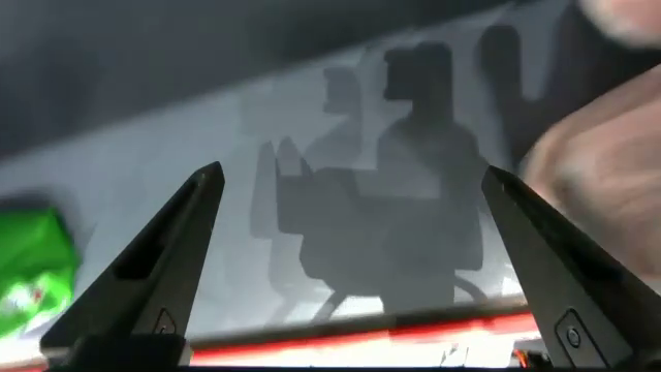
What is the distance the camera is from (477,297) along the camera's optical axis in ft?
0.495

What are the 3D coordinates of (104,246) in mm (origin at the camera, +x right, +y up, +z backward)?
(-132, -33, -196)

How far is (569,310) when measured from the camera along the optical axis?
0.081m

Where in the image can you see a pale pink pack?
(599, 176)

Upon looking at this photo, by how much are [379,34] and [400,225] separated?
98 mm

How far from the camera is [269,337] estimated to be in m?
0.168

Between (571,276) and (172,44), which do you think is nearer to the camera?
(571,276)

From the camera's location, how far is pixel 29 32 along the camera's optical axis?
224mm

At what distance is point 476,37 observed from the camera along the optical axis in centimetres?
16.4

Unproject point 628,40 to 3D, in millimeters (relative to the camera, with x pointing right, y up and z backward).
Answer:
(132, 66, -151)

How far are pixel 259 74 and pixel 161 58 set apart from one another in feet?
0.213

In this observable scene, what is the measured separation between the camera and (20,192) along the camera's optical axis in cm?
21.5

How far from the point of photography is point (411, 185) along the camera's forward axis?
0.163 meters

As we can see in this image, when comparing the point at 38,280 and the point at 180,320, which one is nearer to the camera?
the point at 180,320

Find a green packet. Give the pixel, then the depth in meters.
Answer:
(31, 274), 0.178 meters

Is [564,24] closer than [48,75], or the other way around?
[564,24]

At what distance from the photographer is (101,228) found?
199 millimetres

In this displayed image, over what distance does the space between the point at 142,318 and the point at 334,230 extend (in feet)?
0.347
